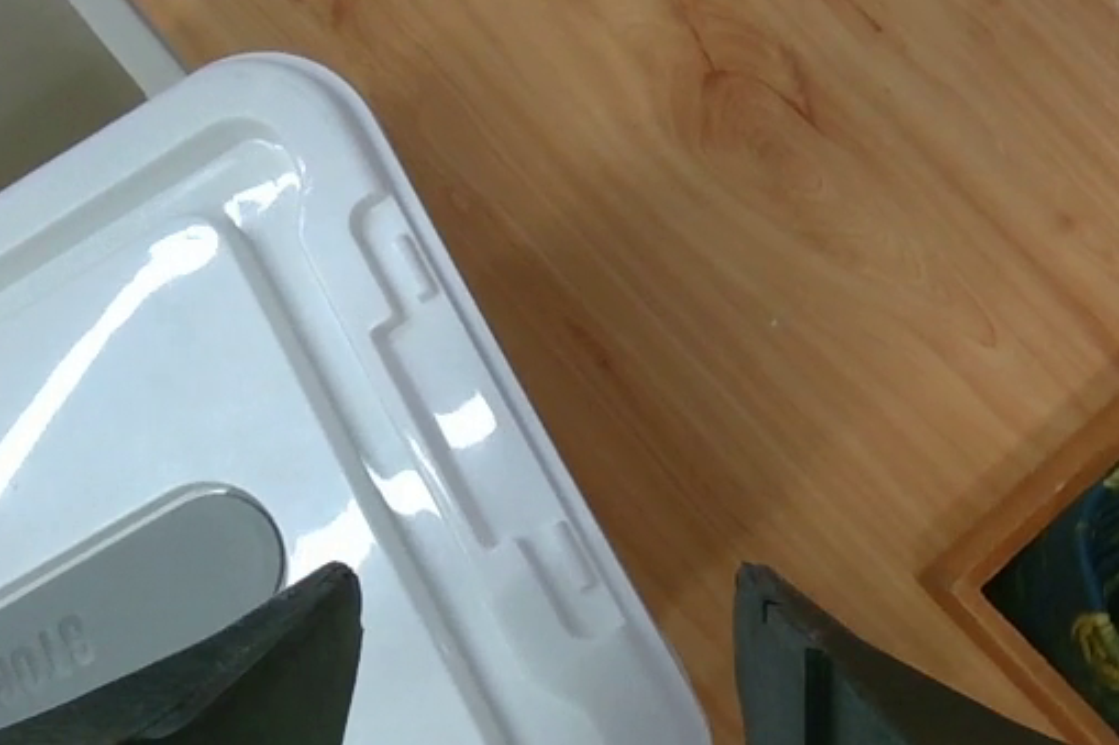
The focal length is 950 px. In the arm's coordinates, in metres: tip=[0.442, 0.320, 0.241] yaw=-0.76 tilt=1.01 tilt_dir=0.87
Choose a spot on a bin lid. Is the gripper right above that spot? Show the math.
Bin lid: pixel (161, 396)
Going straight down, the gripper lands at: (572, 588)
Gap right in the image ≈ -0.092 m
Gap up in the image ≈ 0.042 m
Image right, in the arm's axes = (cos(yaw), sin(yaw)) = (cos(-0.76), sin(-0.76)) = (0.725, -0.689)
Image up, in the arm's axes = (-sin(yaw), cos(yaw)) = (0.689, 0.725)
Move = gap right · image right + gap up · image up = -0.092 · (0.725, -0.689) + 0.042 · (0.689, 0.725) = (-0.038, 0.094) m
Target = tip + move = (0.442, 0.320) + (-0.038, 0.094) = (0.404, 0.414) m
Distance to move = √((-0.038)² + 0.094²) = 0.101 m
Lined up (within 0.02 m)? 0.101 ≥ 0.02, so no
